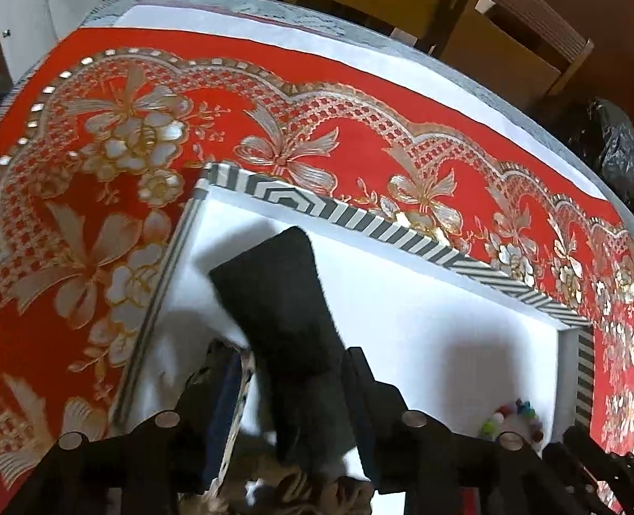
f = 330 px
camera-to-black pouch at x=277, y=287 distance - 6in
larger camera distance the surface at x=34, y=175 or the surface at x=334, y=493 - The surface at x=34, y=175
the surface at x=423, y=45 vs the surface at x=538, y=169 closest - The surface at x=538, y=169
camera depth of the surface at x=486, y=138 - 12in
